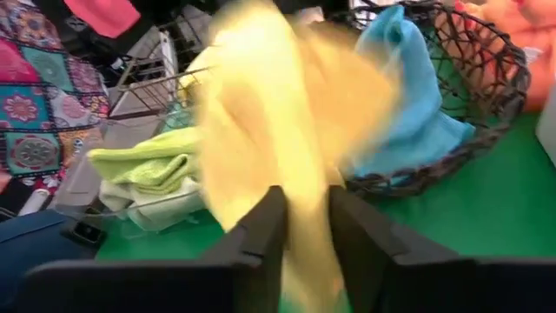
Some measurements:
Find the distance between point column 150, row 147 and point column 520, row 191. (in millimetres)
439 millimetres
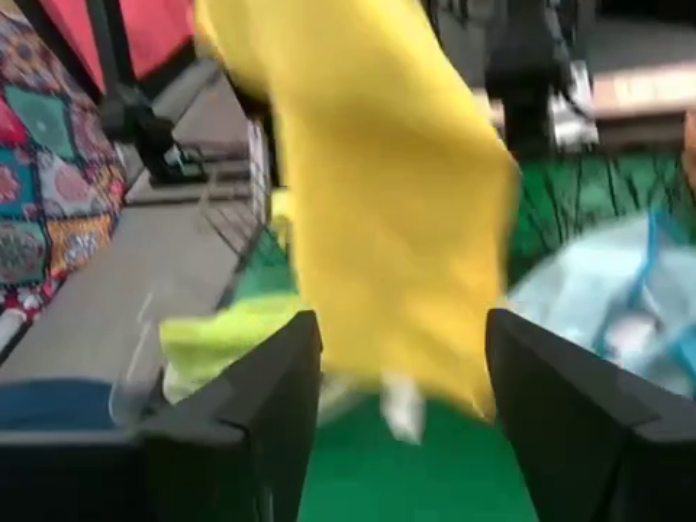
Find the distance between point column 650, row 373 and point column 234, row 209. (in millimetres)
588 millimetres
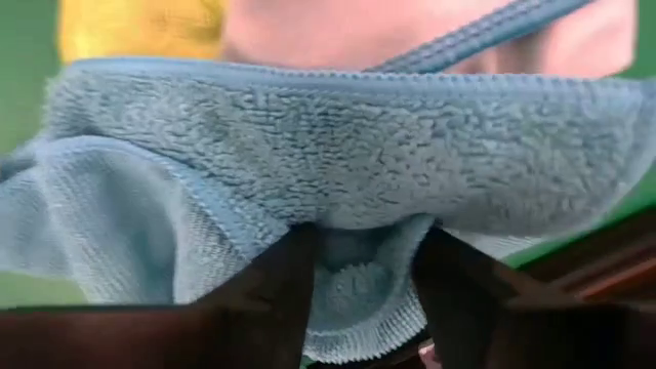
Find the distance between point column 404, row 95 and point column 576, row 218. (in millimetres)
60 millimetres
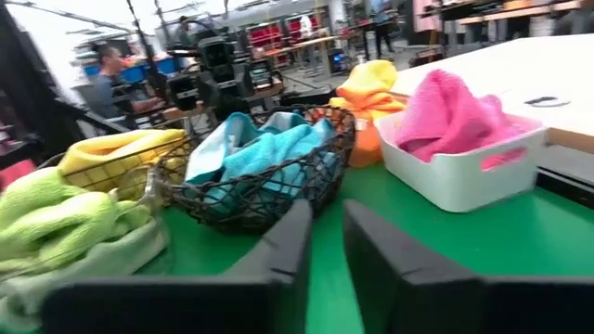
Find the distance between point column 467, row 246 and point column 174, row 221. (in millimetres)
432 millimetres
